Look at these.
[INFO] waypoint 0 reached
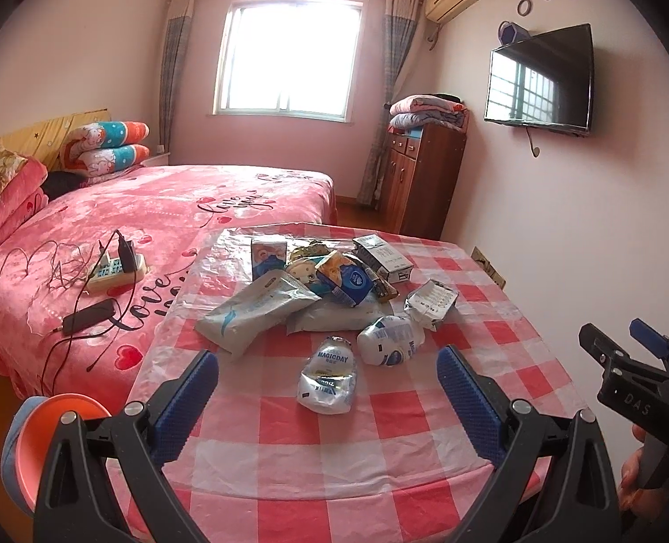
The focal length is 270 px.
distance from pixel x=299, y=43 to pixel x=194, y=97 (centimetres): 125
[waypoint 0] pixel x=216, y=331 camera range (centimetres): 30
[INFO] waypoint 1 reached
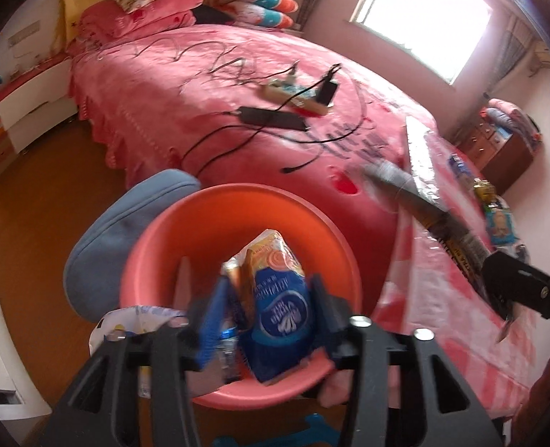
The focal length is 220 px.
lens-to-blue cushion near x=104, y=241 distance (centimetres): 19
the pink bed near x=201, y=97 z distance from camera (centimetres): 38
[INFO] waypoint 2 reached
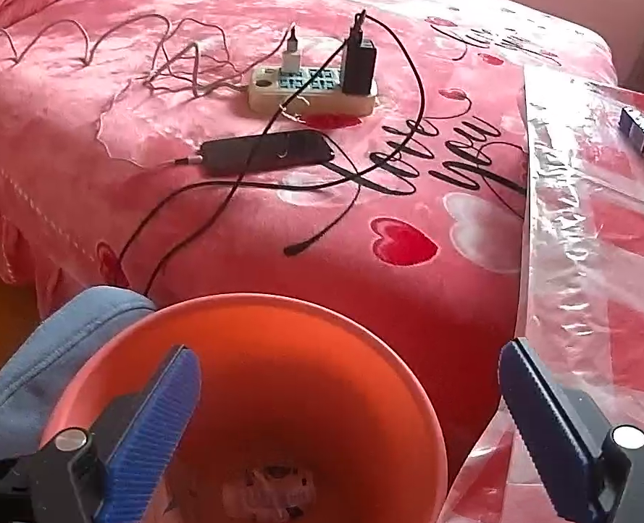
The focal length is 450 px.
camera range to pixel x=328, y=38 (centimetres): 78
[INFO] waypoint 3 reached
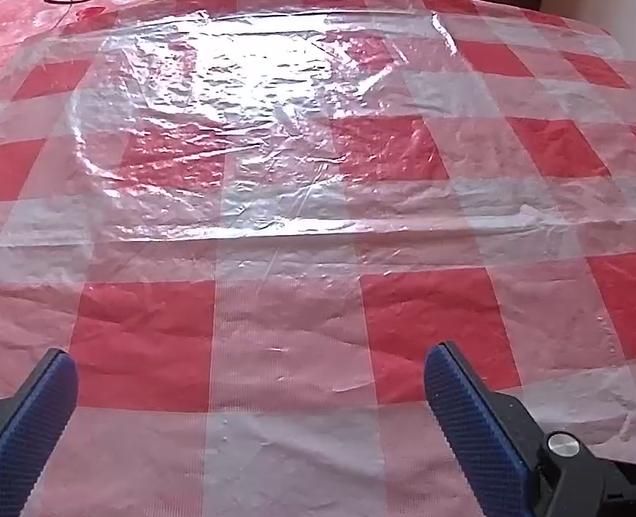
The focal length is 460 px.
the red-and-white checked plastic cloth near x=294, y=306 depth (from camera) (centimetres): 17
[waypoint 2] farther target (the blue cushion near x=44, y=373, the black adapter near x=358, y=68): black adapter
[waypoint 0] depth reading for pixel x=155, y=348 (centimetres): 27
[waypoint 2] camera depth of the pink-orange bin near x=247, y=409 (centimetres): 35
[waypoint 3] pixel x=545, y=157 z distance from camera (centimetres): 24
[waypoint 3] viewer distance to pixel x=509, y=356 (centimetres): 16
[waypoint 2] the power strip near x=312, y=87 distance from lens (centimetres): 55
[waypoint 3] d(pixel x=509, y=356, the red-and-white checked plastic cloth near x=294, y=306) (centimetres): 9
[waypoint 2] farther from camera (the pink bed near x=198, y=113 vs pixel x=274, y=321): pink bed near x=198, y=113
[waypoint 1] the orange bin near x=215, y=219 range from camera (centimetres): 25
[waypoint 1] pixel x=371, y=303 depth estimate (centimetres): 26
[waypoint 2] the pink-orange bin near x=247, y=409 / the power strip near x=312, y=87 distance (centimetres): 41
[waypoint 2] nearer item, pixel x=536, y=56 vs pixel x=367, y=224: pixel x=367, y=224
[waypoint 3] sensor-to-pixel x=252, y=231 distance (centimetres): 20
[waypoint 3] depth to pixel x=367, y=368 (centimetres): 16
